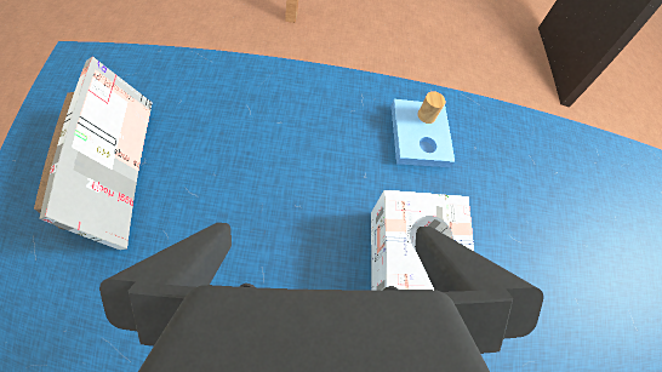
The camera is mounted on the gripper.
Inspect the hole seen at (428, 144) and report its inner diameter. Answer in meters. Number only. 0.017
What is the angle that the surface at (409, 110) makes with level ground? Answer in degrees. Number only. 0
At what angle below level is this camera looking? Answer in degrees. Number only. 64
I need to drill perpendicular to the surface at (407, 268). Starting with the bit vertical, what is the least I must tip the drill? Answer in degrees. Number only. 0
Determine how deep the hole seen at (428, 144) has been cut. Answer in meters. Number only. 0.008
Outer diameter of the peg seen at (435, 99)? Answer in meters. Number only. 0.018
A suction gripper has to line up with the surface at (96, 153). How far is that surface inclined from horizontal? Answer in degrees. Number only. 61
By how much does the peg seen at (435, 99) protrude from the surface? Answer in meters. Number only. 0.026
